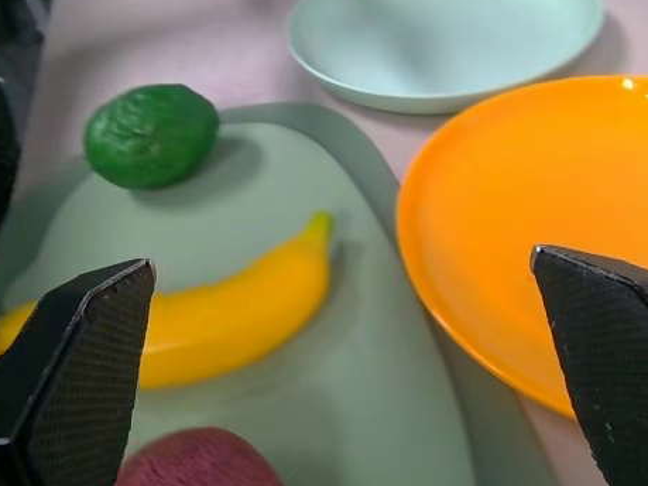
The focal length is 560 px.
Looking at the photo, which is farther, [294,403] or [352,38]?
[352,38]

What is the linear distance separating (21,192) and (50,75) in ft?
0.47

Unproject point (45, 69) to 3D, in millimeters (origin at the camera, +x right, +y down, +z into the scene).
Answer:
(-219, -137, 423)

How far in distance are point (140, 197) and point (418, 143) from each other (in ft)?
0.51

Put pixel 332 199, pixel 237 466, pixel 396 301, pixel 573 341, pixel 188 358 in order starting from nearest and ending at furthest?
pixel 573 341
pixel 237 466
pixel 188 358
pixel 396 301
pixel 332 199

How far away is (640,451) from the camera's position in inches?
2.89

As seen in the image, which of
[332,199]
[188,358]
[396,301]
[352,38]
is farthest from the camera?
[352,38]

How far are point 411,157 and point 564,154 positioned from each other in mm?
76

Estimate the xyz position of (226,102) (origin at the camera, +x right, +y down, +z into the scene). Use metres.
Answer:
(-0.063, -0.091, 0.355)

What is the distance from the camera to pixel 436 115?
1.023 ft

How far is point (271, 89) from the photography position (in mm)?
358

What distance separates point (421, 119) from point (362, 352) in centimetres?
15.3

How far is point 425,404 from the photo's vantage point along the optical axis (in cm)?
20.7

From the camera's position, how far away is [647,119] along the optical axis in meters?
0.29

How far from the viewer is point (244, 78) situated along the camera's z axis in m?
0.37

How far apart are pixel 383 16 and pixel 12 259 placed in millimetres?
290

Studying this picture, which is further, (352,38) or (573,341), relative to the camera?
(352,38)

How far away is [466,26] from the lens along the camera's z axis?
0.38 metres

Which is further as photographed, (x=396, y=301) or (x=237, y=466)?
(x=396, y=301)

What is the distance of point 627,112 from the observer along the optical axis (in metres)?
0.29

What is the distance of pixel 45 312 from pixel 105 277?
0.01 m

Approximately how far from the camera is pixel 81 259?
0.902 ft

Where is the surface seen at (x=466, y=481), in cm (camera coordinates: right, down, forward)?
(4.8, 8.0, 18.9)
